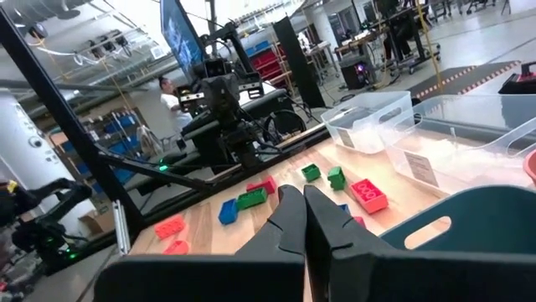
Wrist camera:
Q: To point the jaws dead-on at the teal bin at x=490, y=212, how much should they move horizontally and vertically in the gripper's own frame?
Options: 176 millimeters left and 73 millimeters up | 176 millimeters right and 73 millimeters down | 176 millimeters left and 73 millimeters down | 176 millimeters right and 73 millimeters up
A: 176 millimeters right and 73 millimeters down
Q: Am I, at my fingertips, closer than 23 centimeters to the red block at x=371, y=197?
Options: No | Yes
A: No
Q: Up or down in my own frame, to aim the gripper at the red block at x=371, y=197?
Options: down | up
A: down
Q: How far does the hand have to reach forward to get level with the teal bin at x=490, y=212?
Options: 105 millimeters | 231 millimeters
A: 105 millimeters
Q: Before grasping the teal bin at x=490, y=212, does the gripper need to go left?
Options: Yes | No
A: No
